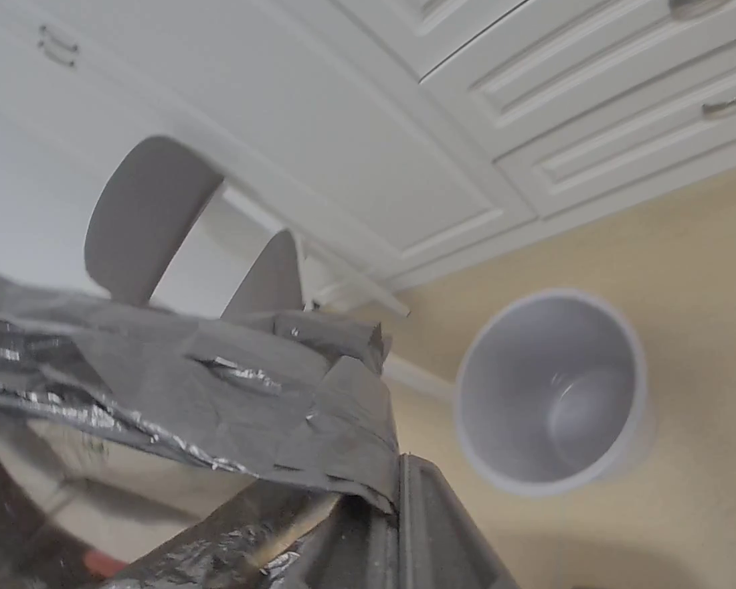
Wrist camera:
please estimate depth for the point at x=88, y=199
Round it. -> about 82 cm
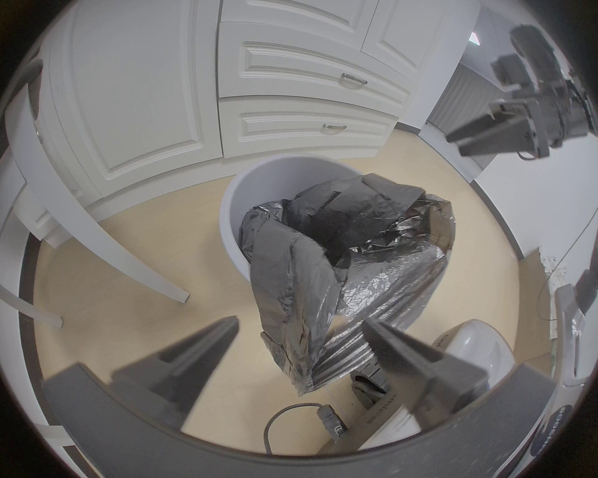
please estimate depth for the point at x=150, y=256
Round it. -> about 32 cm
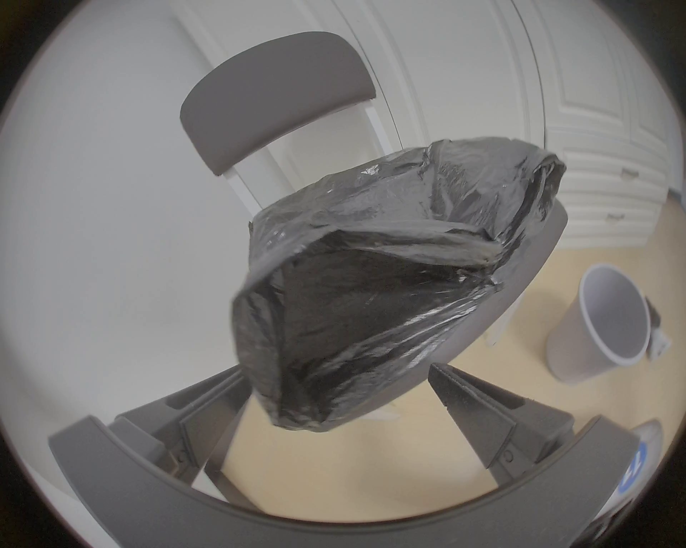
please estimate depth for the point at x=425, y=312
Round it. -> about 11 cm
